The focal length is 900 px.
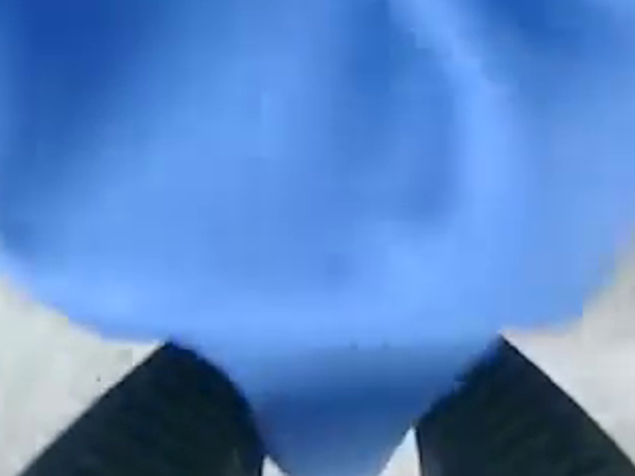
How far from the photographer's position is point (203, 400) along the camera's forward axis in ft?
0.359

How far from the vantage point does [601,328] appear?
6.23 inches

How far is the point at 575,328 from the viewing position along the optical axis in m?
0.160

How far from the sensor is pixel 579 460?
9.7 cm

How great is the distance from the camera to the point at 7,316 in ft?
0.620

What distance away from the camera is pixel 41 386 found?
201 millimetres
